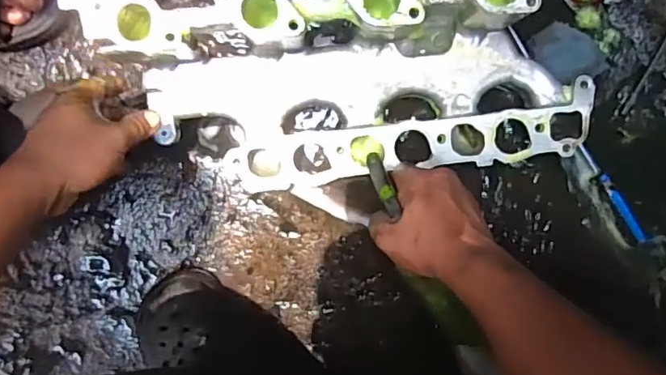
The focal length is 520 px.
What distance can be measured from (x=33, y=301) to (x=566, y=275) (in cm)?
61.4

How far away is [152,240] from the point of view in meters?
0.597

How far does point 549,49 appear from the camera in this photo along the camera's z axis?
538 mm

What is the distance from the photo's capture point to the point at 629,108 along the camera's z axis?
568 mm

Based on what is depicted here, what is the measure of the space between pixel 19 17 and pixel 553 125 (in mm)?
568

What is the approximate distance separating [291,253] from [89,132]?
0.265 metres

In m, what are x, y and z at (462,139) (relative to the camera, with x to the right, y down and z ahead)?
(0.137, -0.050, 0.549)

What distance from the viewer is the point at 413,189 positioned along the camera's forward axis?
1.457ft

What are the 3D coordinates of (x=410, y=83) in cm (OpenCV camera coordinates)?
(7.8, -10.3, 51.9)

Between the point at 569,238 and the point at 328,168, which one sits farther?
the point at 569,238

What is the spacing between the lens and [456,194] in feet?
1.458

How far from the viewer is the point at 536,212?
590mm

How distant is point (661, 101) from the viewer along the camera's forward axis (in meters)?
0.569

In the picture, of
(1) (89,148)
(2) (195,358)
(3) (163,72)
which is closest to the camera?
(1) (89,148)

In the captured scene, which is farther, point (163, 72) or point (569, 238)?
point (569, 238)

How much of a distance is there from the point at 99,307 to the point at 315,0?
424 millimetres

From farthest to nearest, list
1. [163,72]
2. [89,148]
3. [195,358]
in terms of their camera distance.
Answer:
1. [195,358]
2. [163,72]
3. [89,148]

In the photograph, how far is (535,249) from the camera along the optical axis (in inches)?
23.44

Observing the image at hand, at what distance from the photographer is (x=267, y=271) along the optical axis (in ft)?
1.977

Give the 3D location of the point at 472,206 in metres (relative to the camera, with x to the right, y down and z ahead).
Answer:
(0.121, 0.017, 0.448)

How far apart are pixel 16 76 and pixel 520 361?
57.4 centimetres

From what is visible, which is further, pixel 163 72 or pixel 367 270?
pixel 367 270

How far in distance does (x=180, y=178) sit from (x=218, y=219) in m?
0.063
